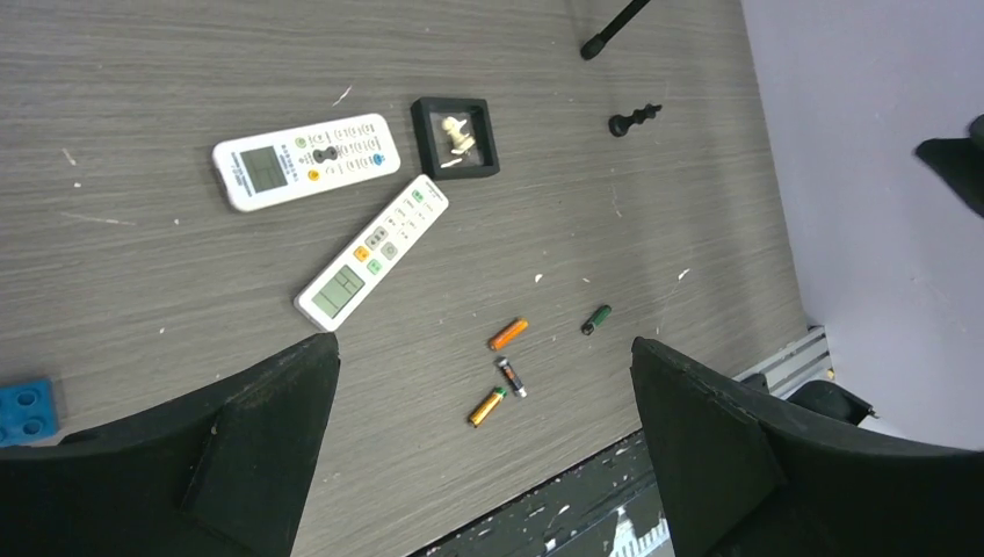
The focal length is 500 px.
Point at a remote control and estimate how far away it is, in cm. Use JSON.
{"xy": [277, 167], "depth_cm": 35.2}
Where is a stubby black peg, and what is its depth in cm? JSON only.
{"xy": [620, 122], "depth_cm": 57.5}
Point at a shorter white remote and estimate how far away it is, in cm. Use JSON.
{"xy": [346, 281], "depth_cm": 37.4}
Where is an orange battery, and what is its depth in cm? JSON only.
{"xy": [521, 324], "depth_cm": 47.2}
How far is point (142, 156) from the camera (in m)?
0.327
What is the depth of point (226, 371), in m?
0.342
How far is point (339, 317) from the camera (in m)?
0.368
